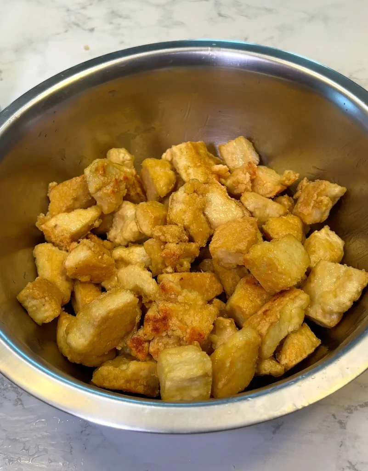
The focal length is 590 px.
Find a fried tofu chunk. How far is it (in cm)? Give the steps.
Pixel: (103, 322)
Opposite edges: (71, 347), (135, 296)
Apparent size = sqrt((135 - 71)^2 + (347 - 296)^2) = 82 px
True size: about 4.6 cm
Distance = focal length * true size / apparent size = 590 * 4.6 / 82 = 33.1 cm
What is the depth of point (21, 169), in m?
0.390
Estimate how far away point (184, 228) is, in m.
0.379
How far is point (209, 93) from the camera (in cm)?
42.8
